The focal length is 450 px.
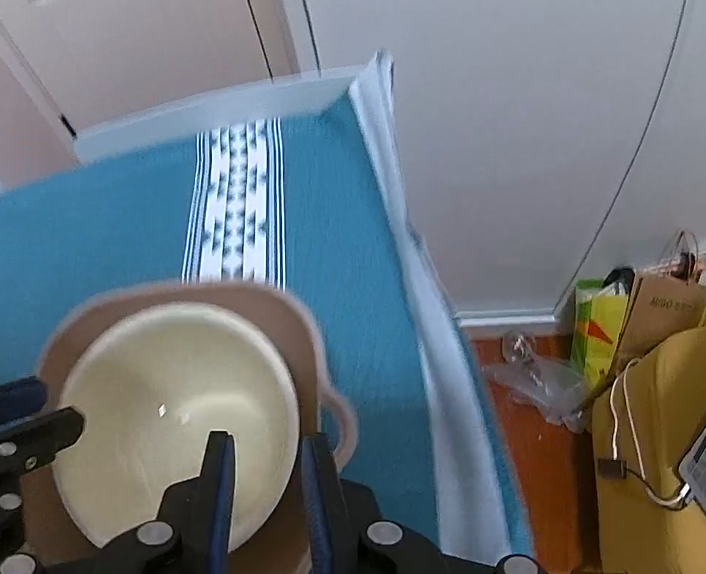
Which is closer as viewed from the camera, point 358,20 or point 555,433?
point 358,20

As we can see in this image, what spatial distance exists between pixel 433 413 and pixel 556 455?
79.8cm

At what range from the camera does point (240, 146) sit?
337 mm

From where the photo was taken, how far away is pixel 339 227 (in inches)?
11.44

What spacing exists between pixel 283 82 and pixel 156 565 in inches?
13.31

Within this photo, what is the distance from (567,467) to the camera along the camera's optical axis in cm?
83.5

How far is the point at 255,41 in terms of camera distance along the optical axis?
116.2cm

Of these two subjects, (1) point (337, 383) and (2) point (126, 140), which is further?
(2) point (126, 140)

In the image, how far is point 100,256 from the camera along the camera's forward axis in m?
0.301

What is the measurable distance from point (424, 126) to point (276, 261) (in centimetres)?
38.2

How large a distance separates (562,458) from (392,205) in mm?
831

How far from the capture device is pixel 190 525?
0.074 meters

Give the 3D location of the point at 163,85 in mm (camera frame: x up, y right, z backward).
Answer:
(667, -575, -1261)

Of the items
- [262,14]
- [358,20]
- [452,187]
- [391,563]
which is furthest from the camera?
[262,14]

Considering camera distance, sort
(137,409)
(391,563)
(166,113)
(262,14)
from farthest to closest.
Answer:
(262,14)
(166,113)
(137,409)
(391,563)

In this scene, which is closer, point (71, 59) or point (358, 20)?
point (358, 20)

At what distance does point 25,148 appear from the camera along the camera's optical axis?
1149 millimetres

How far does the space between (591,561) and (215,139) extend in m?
1.002

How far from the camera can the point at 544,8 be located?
39.2cm

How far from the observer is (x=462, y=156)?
0.618 metres

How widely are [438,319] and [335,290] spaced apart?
0.075 meters

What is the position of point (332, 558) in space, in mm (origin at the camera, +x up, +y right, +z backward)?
(-48, -2, -70)

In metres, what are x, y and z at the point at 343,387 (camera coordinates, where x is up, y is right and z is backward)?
(-0.054, -0.005, -0.238)
